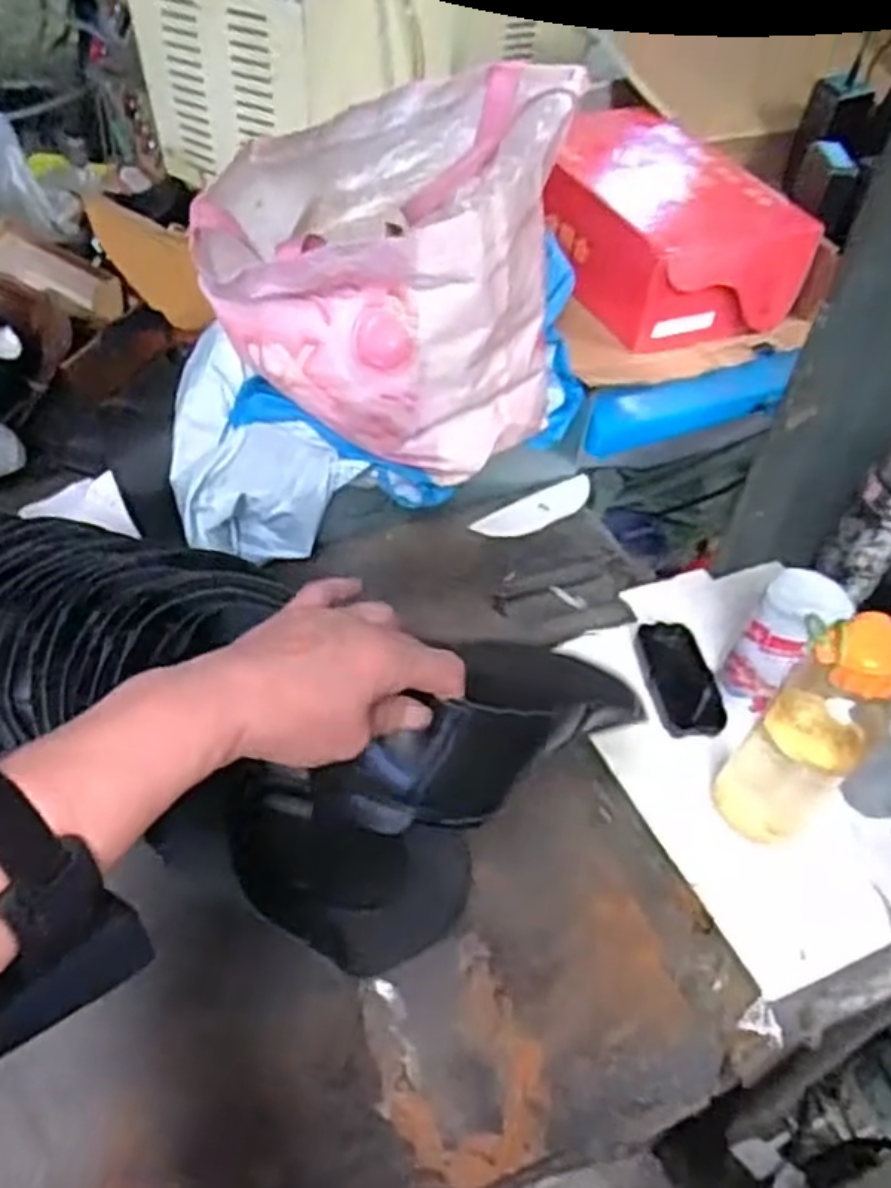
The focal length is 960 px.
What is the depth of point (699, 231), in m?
1.01
